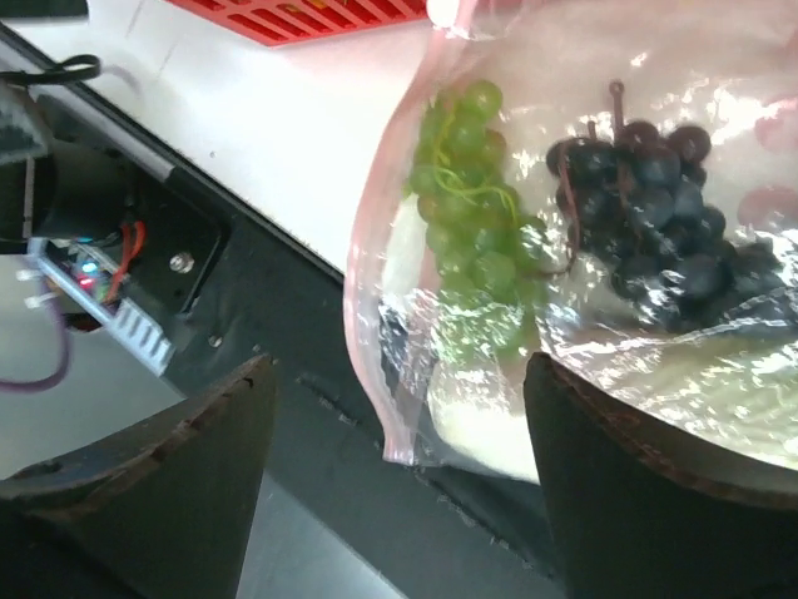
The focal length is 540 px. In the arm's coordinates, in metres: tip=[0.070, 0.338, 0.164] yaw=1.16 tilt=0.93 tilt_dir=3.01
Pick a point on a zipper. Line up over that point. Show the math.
Zipper: pixel (373, 248)
Where the gripper would land: (462, 335)
Offset right in the image ≈ -0.030 m
Offset up in the image ≈ 0.035 m
Image right, in the arm's axes = (cos(yaw), sin(yaw)) = (cos(1.16), sin(1.16)) = (0.399, 0.917)
Image up, in the arm's axes = (-sin(yaw), cos(yaw)) = (-0.917, 0.399)
Move = offset right · image right + offset up · image up = -0.030 · (0.399, 0.917) + 0.035 · (-0.917, 0.399) = (-0.044, -0.014) m
Goal = tip + move = (0.070, 0.338) + (-0.044, -0.014) = (0.026, 0.324) m
Distance to move = √((-0.044)² + (-0.014)²) = 0.046 m
Already lined up (within 0.02 m)? 0.046 ≥ 0.02, so no
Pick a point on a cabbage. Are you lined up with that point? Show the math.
Cabbage: pixel (751, 411)
Where the gripper would land: (462, 335)
Offset right in the image ≈ 0.107 m
Offset up in the image ≈ -0.027 m
Image right, in the arm's axes = (cos(yaw), sin(yaw)) = (cos(1.16), sin(1.16)) = (0.399, 0.917)
Image up, in the arm's axes = (-sin(yaw), cos(yaw)) = (-0.917, 0.399)
Move = offset right · image right + offset up · image up = 0.107 · (0.399, 0.917) + (-0.027) · (-0.917, 0.399) = (0.067, 0.087) m
Goal = tip + move = (0.070, 0.338) + (0.067, 0.087) = (0.137, 0.425) m
Distance to move = √(0.067² + 0.087²) = 0.110 m
Lined up (within 0.02 m)? 0.110 ≥ 0.02, so no
